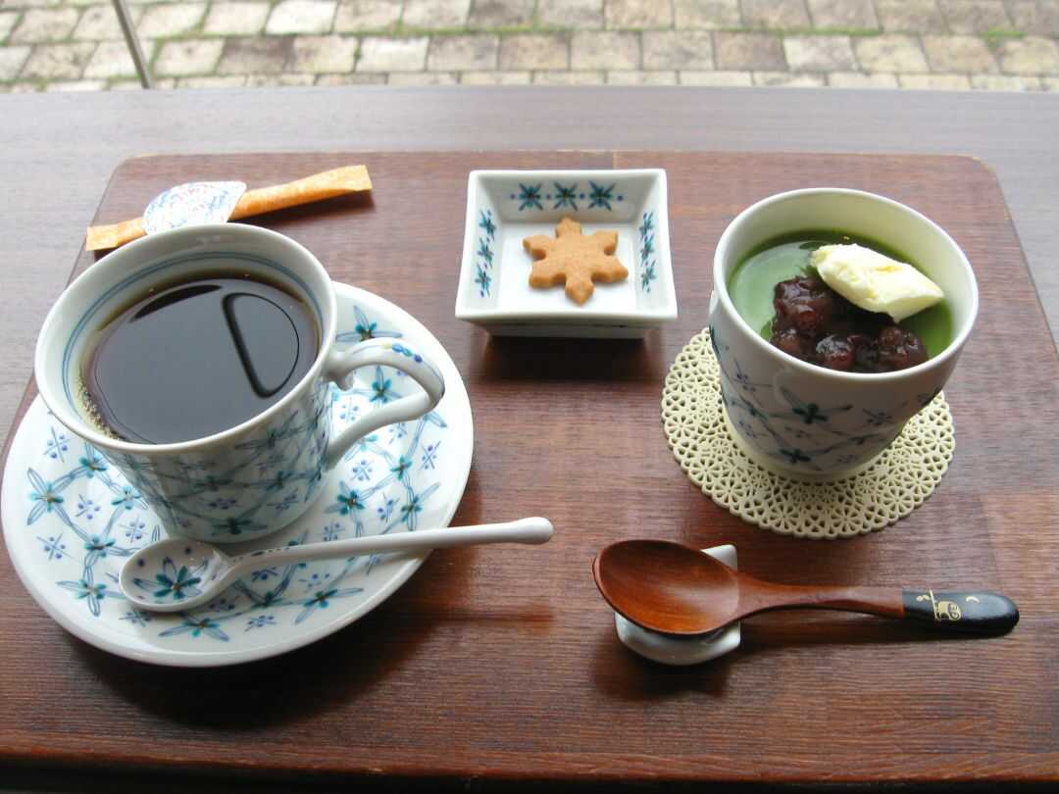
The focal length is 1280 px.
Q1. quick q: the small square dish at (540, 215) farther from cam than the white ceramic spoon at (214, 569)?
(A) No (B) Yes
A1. B

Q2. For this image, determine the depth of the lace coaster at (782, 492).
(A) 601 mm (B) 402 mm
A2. B

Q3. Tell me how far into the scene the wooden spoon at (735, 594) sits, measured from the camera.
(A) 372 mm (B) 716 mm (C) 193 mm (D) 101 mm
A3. A

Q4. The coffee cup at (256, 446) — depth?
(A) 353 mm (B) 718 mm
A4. A

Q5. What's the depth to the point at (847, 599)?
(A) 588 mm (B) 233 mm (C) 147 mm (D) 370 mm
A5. D

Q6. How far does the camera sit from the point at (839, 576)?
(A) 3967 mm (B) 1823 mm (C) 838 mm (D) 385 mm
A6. D

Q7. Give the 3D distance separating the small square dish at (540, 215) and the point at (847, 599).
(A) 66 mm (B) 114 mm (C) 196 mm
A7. C

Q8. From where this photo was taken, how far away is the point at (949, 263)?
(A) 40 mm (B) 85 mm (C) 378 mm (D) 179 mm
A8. C

